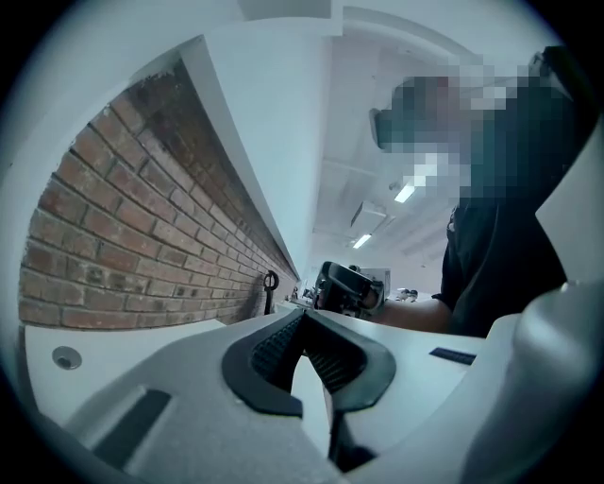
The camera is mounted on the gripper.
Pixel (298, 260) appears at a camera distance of 268 cm.
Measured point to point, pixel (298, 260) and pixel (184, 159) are 246 cm apart.
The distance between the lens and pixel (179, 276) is 42 cm.
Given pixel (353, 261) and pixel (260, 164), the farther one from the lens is pixel (353, 261).
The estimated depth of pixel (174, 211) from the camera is 35 cm.
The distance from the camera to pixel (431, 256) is 368 cm.
